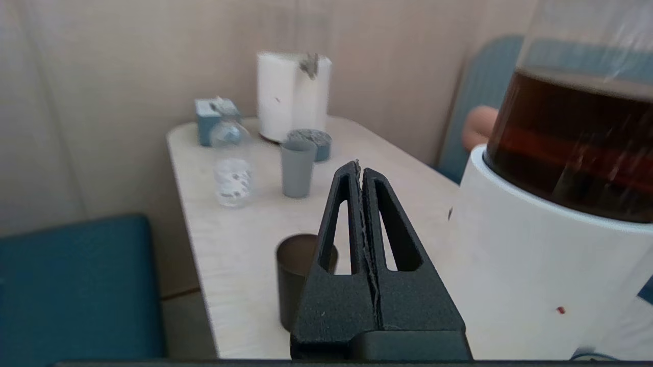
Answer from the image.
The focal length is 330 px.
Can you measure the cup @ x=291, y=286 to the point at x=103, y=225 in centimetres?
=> 95.5
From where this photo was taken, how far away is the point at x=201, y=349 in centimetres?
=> 116.4
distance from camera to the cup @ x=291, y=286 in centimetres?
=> 38.1
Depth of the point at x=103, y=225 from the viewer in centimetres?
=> 106.3
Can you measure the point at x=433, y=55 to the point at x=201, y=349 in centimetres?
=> 144.7
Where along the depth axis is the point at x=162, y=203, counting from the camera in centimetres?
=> 118.6
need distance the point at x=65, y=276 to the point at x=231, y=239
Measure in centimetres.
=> 59.9
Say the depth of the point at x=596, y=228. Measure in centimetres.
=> 28.7
